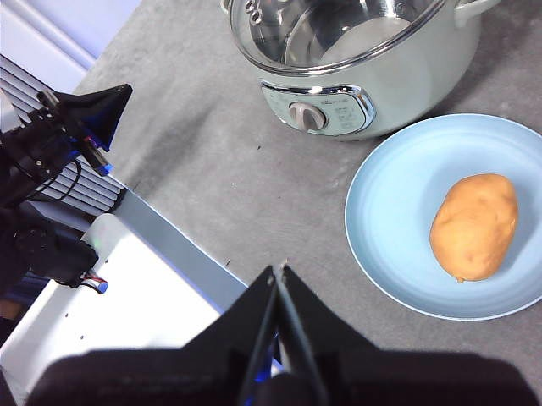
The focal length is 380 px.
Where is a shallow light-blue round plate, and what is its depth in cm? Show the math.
Location: (400, 186)
Opposite edges: (443, 116), (443, 318)
Apparent size = 318 − 116 = 202 px
Actual size ≈ 19.8 cm
Distance from the camera = focal length × actual size / apparent size = 380 × 19.8 / 202 = 37.2 cm
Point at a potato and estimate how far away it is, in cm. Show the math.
Location: (472, 227)
Opposite edges: (452, 275), (497, 174)
Apparent size = √((497 − 452)² + (275 − 174)²) = 111 px
Actual size ≈ 9.3 cm
Distance from the camera = focal length × actual size / apparent size = 380 × 9.3 / 111 = 31.8 cm
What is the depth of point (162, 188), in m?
0.557
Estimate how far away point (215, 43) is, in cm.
62.9
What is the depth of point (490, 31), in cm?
43.0
